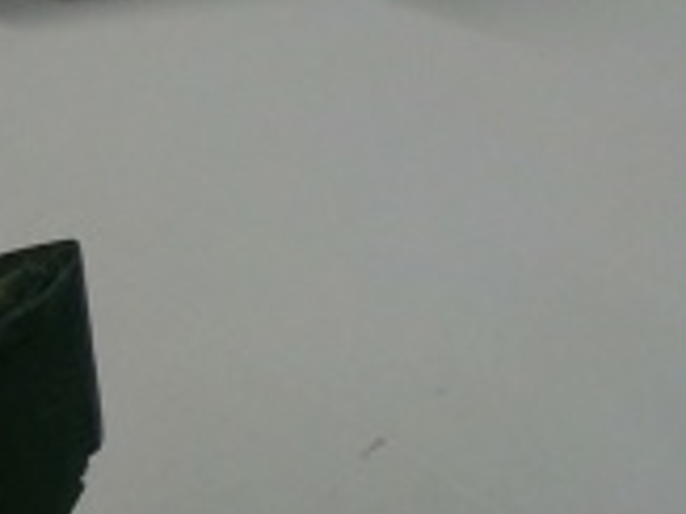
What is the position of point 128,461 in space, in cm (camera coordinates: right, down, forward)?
(-4.4, 4.3, 20.1)

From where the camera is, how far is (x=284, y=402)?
206 millimetres

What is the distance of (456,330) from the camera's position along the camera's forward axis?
21.2 cm

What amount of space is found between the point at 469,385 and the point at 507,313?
0.022m

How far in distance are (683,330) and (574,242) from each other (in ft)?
0.125

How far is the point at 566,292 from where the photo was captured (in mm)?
215

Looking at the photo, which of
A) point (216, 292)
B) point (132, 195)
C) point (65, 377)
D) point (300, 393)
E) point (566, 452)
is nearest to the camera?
point (65, 377)

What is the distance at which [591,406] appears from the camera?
19.0 cm

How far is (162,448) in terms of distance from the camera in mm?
202

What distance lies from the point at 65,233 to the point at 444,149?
4.20 inches

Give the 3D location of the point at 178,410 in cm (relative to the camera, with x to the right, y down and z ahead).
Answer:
(-3.5, 3.4, 20.9)

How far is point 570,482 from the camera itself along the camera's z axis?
7.06 inches

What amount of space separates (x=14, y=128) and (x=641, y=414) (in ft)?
0.704

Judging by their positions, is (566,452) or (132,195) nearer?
(566,452)

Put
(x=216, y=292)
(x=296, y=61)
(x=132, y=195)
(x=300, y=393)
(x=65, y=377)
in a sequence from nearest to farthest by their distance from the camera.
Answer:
1. (x=65, y=377)
2. (x=300, y=393)
3. (x=216, y=292)
4. (x=132, y=195)
5. (x=296, y=61)

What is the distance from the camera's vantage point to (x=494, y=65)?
0.951 feet

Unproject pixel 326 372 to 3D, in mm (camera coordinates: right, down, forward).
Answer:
(-3, 26, 210)

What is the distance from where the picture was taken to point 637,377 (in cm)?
19.4

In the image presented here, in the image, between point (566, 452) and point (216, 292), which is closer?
point (566, 452)

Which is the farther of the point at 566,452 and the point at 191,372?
the point at 191,372

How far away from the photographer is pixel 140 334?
0.228 m

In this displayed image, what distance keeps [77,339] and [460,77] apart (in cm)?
22.1

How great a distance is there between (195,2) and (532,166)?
16.1 cm
